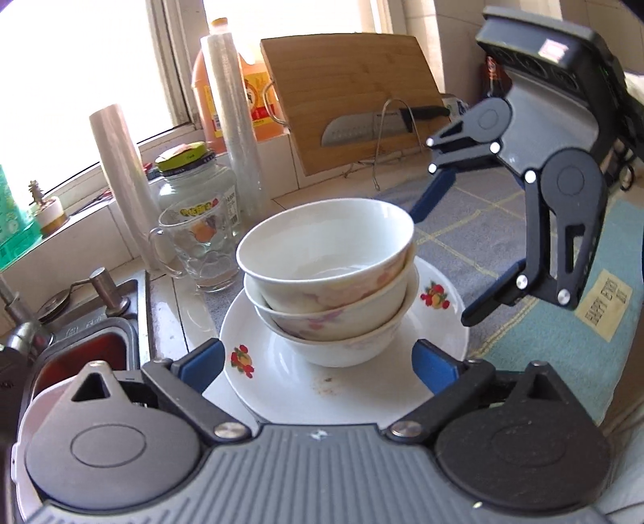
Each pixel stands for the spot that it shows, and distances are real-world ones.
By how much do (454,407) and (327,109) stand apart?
0.47 metres

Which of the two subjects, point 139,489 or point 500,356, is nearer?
point 139,489

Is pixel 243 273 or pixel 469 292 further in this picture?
pixel 243 273

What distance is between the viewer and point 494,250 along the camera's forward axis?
316mm

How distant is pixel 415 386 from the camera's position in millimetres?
187

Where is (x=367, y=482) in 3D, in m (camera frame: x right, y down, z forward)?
(0.008, 0.036, 0.042)

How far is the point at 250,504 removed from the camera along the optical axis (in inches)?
1.41

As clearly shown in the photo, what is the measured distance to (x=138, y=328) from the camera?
0.29m

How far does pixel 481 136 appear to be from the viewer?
177mm

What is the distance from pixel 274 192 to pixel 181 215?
0.21m

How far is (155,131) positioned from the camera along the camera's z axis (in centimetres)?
50.0

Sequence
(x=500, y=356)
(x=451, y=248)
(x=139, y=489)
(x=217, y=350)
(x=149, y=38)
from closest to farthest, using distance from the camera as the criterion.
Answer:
1. (x=139, y=489)
2. (x=217, y=350)
3. (x=500, y=356)
4. (x=451, y=248)
5. (x=149, y=38)

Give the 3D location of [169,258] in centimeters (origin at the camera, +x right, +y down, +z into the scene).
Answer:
(-20.5, -1.7, 37.6)

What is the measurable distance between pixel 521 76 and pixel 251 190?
0.39 metres

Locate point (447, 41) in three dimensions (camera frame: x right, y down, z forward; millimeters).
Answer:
(322, -570, 533)

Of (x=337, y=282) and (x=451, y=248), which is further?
(x=451, y=248)

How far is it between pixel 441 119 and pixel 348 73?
0.722 feet

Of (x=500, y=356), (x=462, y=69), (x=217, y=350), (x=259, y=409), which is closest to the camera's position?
(x=217, y=350)

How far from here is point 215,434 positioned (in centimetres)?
5.5

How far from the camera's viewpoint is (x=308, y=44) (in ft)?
1.34

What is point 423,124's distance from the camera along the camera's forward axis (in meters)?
0.51

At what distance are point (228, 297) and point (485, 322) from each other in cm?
26.5

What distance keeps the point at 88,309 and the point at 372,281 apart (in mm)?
433
